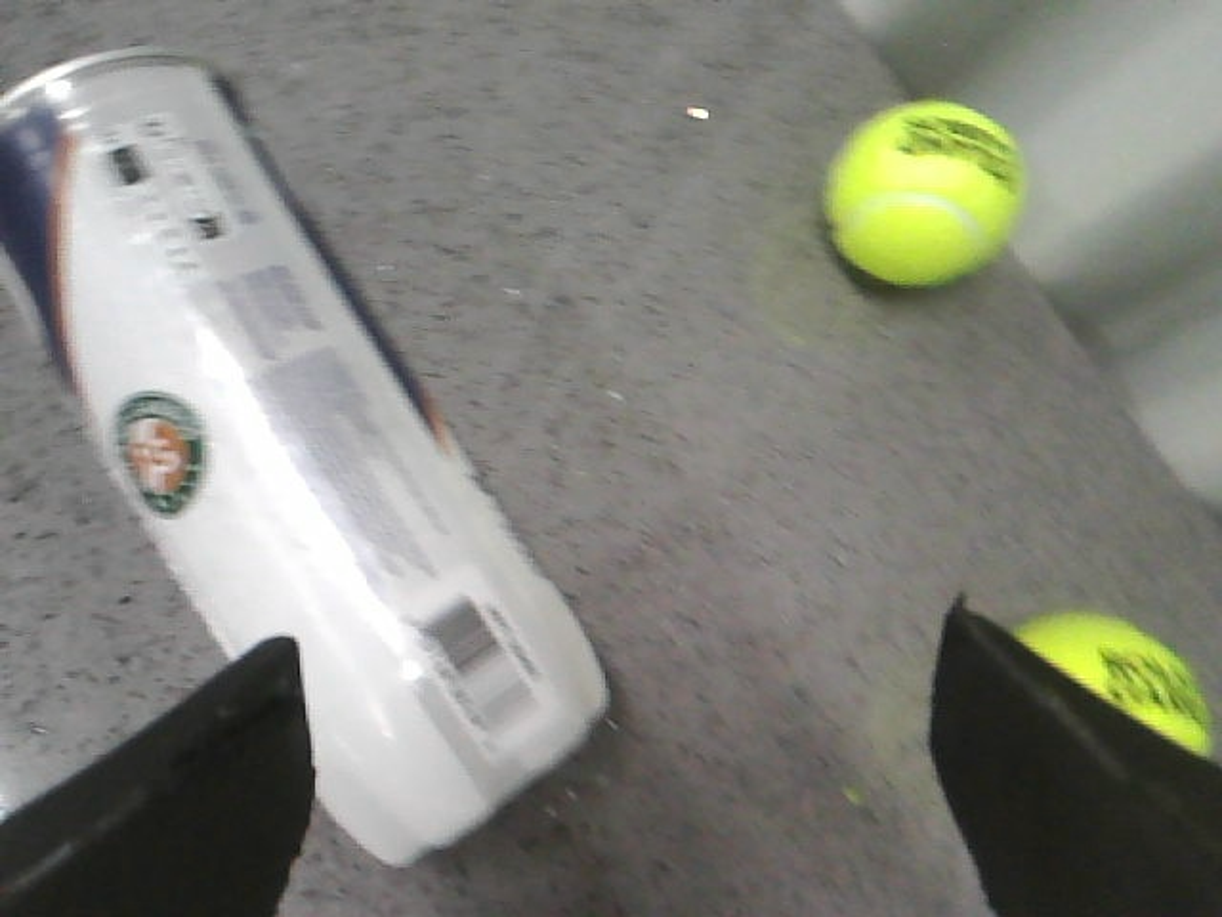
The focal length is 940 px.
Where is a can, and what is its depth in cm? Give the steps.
Pixel: (291, 469)
Edge pixels: (34, 77), (507, 798)
Apparent size = √((507 − 34)² + (798 − 77)²) = 862 px
Real size ≈ 19.9 cm
Depth = focal length × real size ÷ apparent size = 940 × 19.9 ÷ 862 = 21.7 cm
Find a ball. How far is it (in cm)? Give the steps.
Pixel: (927, 182)
Edge pixels: (838, 154), (1010, 232)
Apparent size = √((1010 − 838)² + (232 − 154)²) = 189 px
Real size ≈ 6.8 cm
Depth = focal length × real size ÷ apparent size = 940 × 6.8 ÷ 189 = 33.8 cm
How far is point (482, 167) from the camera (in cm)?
34.0
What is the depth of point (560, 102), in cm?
36.0
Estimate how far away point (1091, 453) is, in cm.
39.1
